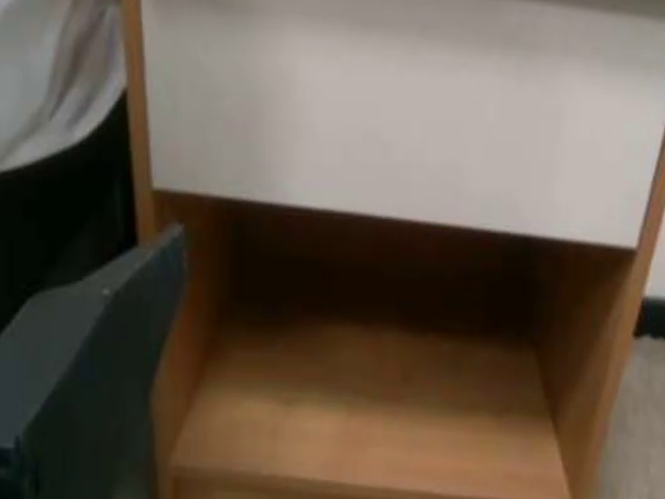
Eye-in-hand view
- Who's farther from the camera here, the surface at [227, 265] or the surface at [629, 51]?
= surface at [227, 265]
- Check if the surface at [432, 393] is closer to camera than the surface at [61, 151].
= No.
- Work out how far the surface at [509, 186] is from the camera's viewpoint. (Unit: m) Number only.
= 0.430
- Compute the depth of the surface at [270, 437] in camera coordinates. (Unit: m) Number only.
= 0.604
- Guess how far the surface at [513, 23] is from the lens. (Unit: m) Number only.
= 0.385
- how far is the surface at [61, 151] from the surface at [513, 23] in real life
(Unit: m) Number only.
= 0.334
